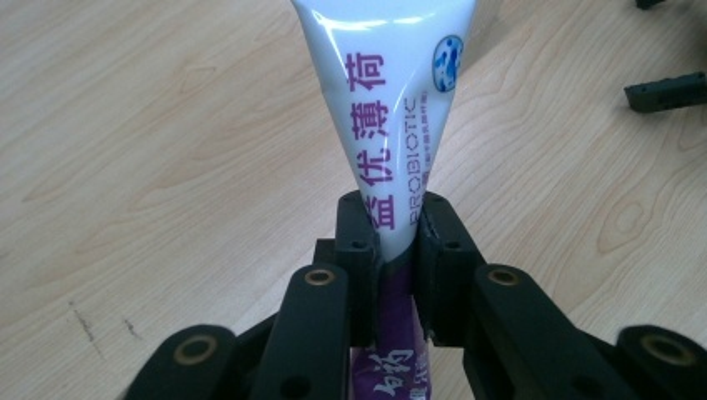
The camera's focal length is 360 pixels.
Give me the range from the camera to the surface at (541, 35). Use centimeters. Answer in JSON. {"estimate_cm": 27.4}
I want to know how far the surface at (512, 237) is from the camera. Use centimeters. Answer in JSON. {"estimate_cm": 22.8}
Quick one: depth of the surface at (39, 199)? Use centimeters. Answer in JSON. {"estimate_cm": 24.2}
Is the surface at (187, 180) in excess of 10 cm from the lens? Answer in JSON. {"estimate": true}
